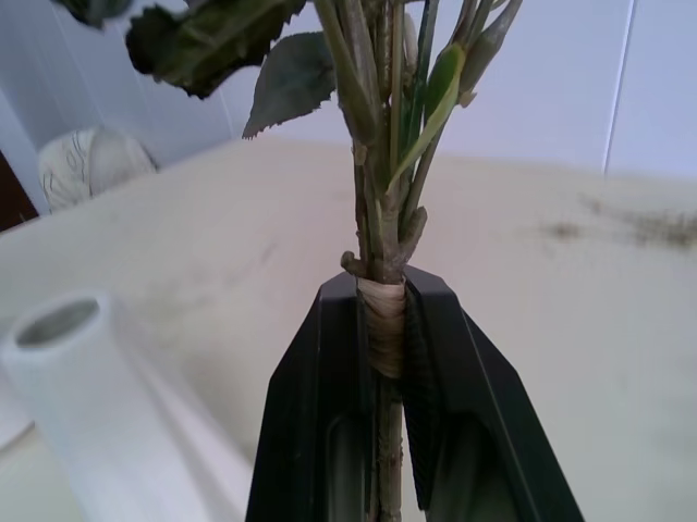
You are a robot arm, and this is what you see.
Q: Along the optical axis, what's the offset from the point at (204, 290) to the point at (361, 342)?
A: -15.1 in
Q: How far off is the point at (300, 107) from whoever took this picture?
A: 3.5 in
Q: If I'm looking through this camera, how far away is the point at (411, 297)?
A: 3.1 in
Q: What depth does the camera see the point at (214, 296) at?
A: 17.3 in
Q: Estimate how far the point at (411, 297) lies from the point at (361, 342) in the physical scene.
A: 0.6 in
